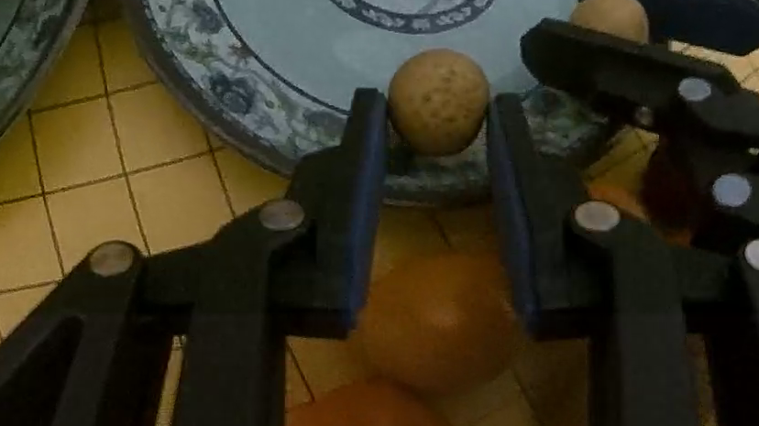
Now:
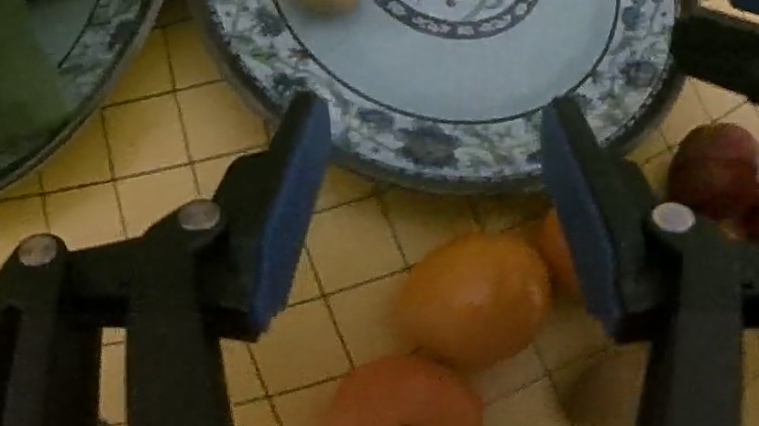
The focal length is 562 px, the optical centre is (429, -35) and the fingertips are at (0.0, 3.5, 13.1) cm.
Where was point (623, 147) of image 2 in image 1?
[600, 146]
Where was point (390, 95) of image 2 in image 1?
[340, 96]
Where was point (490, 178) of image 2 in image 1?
[454, 185]
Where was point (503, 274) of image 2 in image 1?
[473, 291]
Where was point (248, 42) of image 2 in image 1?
[184, 39]
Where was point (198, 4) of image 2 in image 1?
out of view
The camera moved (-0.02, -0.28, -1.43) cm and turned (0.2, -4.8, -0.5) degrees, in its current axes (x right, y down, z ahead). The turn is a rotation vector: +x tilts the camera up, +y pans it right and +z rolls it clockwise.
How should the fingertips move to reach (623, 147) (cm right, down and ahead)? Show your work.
Same point in image 1: (600, 146)
Lens distortion: too large to triangulate
Depth by eye: about 14.4 cm
Right of the camera: about 5.4 cm
Down from the camera: about 5.1 cm
Offset = (right, down, depth) - fingertips = (5.4, 5.1, 14.4) - (0.0, 3.5, 13.1) = (5.4, 1.6, 1.3) cm
Between the fingers? no
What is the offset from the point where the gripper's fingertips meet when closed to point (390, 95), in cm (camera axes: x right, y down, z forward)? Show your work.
Same point in image 1: (340, 96)
Lens distortion: small
Corrected for the turn = (340, 96) rotated by (-0.2, 4.8, 0.5) degrees = (387, 96)
Disparity in x = 387 - 390 = -3 px, too small to triangulate
Depth by eye: about 15.5 cm
Right of the camera = (x - centre x) * depth / focal length = (390 - 429) * 15.5 / 562 = -1.1 cm
Down from the camera = (y - centre y) * depth / focal length = (95 - (-35)) * 15.5 / 562 = 3.6 cm
Offset = (right, down, depth) - fingertips = (-1.1, 3.6, 15.5) - (0.0, 3.5, 13.1) = (-1.1, 0.1, 2.4) cm
Between the fingers? no
